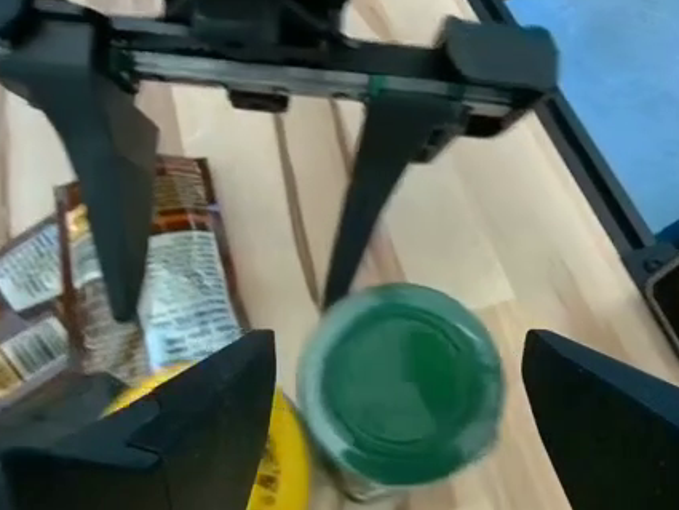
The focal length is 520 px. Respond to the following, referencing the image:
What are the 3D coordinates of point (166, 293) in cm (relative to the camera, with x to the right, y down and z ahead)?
(-7.5, 1.7, 22.4)

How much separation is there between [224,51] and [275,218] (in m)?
0.106

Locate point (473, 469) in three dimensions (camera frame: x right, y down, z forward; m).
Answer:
(0.052, 0.083, 0.198)

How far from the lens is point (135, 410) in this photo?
68 mm

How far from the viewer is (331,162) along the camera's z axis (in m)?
0.267

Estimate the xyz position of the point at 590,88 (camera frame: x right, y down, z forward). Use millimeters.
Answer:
(591, -390, 1218)

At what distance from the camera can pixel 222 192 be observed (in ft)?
0.859

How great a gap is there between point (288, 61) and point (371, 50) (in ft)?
0.086

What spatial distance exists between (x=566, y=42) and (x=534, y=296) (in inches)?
50.37

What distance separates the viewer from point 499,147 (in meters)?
0.266

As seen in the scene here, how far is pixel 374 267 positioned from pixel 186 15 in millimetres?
131

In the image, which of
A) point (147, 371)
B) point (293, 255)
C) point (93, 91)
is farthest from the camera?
point (293, 255)

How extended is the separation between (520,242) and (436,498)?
0.390 ft

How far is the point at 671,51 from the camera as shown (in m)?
1.252

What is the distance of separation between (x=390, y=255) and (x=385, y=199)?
85 millimetres

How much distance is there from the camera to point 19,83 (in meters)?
0.145

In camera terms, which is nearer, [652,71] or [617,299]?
[617,299]

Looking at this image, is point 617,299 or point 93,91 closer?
point 93,91

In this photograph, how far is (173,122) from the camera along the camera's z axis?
28.5 cm

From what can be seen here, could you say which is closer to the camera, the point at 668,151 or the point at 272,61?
the point at 272,61

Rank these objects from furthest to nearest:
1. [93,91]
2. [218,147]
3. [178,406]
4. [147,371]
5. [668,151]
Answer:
[668,151] > [218,147] > [147,371] > [93,91] > [178,406]

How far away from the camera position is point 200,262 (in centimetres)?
23.0

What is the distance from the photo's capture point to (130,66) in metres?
0.164
